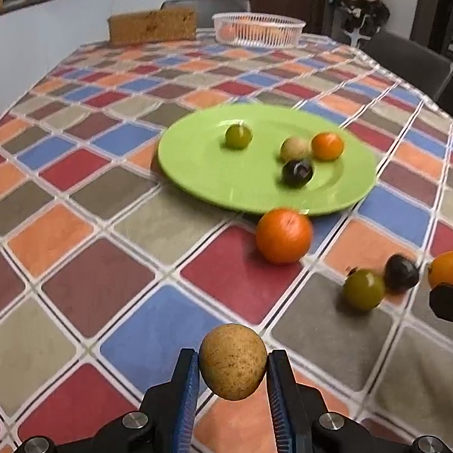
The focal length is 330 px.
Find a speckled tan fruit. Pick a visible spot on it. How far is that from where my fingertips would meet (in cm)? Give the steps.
Where the fingertips would meet: pixel (232, 361), depth ≈ 13.1 cm
Speckled tan fruit: pixel (231, 350), depth ≈ 11.5 cm
Forward = object depth - fingertip depth = 11.5 - 13.1 = -1.6 cm
Right of the fingertips ≈ 0.0 cm
Down from the fingertips ≈ -0.8 cm
Distance = sqrt(forward^2 + right^2 + down^2) = sqrt((-1.6)^2 + 0.0^2 + (-0.8)^2) = 1.8 cm
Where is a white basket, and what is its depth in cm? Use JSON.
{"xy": [234, 27], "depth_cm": 70.1}
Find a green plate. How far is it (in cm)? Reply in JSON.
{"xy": [240, 180], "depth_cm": 30.2}
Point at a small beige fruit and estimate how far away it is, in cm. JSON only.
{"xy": [297, 148], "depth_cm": 30.9}
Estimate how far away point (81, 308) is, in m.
0.21
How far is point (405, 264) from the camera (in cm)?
21.9
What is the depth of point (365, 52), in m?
0.78
